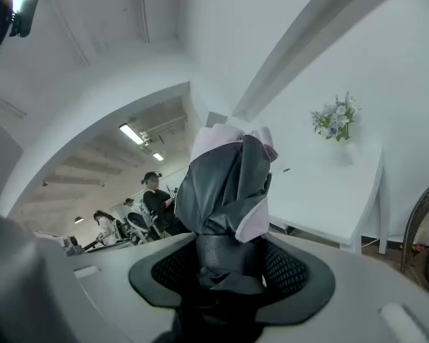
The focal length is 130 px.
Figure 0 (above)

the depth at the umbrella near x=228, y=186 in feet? 0.3 ft
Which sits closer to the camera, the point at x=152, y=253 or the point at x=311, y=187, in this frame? The point at x=152, y=253
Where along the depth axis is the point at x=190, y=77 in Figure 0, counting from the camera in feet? 4.3 ft
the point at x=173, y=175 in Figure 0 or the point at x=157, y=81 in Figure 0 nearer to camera The point at x=157, y=81 in Figure 0
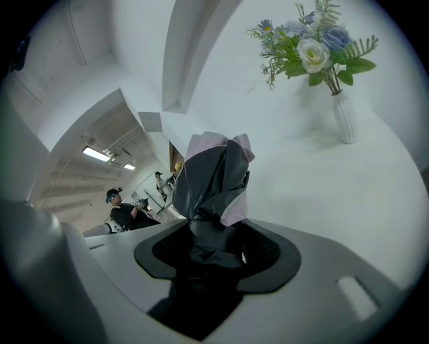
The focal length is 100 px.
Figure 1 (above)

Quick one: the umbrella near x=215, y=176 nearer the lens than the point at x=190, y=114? Yes
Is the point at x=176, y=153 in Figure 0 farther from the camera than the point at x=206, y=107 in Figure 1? Yes
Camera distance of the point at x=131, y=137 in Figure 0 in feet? 10.7 ft
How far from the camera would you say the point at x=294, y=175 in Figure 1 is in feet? 0.8 ft
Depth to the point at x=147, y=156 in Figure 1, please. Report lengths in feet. 15.5 ft
